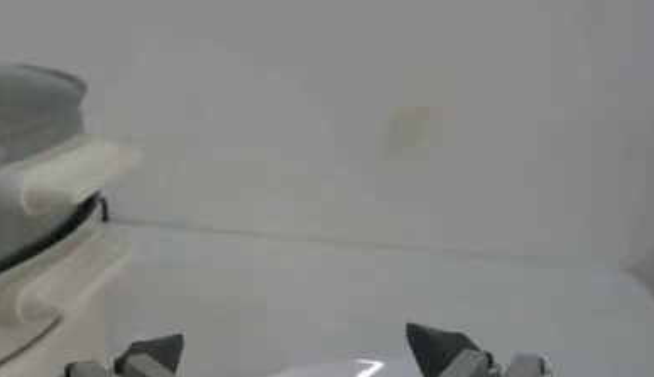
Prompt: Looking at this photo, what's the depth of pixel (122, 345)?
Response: Pixel (122, 345) is at a depth of 449 millimetres.

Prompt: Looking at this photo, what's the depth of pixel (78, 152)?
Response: Pixel (78, 152) is at a depth of 296 millimetres.

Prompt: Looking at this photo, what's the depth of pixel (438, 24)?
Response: Pixel (438, 24) is at a depth of 568 millimetres.

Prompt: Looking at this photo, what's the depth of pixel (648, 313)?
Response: Pixel (648, 313) is at a depth of 569 millimetres.

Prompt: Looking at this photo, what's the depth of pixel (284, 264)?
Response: Pixel (284, 264) is at a depth of 601 millimetres.

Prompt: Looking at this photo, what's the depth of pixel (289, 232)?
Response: Pixel (289, 232) is at a depth of 658 millimetres.

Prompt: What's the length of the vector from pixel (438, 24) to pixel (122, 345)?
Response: The actual distance between pixel (438, 24) and pixel (122, 345) is close to 422 millimetres.

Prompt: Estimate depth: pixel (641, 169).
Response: Pixel (641, 169) is at a depth of 614 millimetres.

